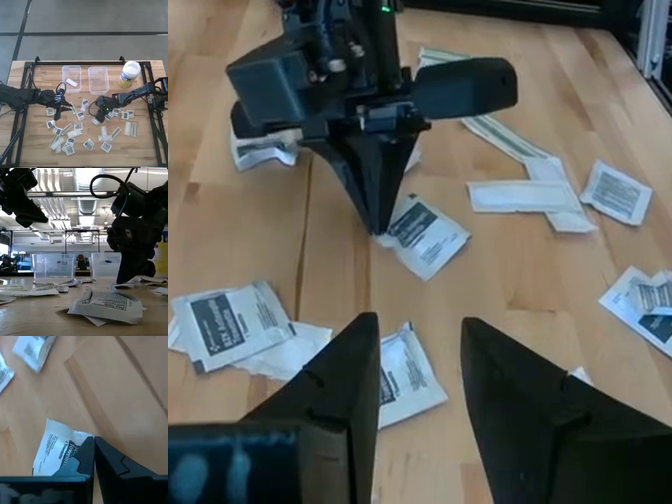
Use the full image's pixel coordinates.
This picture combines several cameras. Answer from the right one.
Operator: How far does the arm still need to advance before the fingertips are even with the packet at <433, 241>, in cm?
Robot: Approx. 20.9cm
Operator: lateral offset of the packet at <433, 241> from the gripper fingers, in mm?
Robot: 24mm right
